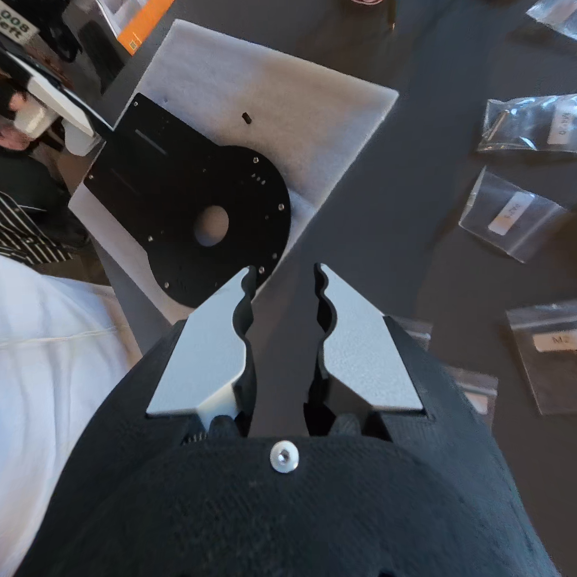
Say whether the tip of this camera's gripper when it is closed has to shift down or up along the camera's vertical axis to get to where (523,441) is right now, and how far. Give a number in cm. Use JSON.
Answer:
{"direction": "down", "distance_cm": 10.3}

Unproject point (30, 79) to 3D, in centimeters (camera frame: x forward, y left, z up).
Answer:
(23.9, 25.4, 20.7)

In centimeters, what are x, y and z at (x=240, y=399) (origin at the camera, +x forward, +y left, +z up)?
(7.2, 1.4, -3.3)

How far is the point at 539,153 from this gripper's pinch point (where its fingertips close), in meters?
0.182

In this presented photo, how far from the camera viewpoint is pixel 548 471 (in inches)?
5.38

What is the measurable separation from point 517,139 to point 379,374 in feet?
0.654

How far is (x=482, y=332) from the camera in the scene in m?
0.156

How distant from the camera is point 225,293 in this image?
10.8 cm

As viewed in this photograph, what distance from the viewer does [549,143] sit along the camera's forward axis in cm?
15.6

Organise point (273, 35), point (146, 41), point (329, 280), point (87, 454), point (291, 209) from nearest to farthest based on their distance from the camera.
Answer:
point (87, 454), point (329, 280), point (291, 209), point (273, 35), point (146, 41)

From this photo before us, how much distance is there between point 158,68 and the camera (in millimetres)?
305

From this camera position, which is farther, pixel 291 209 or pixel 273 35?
pixel 273 35

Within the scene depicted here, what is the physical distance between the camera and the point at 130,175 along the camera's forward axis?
0.286m

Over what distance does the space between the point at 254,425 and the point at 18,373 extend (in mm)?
207

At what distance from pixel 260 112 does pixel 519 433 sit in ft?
1.058

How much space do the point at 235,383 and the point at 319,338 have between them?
0.130 metres

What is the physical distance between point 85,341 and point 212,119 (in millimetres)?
275

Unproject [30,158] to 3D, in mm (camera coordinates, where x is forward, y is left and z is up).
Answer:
(1286, 1370, 692)

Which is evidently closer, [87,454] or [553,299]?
[87,454]

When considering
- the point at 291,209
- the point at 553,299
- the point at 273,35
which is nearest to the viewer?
the point at 553,299

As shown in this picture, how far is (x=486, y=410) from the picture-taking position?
15.0cm

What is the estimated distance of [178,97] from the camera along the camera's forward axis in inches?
11.19

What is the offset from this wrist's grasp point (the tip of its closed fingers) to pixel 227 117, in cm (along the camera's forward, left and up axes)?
(10.1, 6.2, 16.6)

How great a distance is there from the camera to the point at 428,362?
7.6cm

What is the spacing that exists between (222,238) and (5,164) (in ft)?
5.597

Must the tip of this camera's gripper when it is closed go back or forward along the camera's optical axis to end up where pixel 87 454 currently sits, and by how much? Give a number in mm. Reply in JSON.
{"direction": "back", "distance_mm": 99}

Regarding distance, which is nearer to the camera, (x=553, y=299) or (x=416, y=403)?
(x=416, y=403)
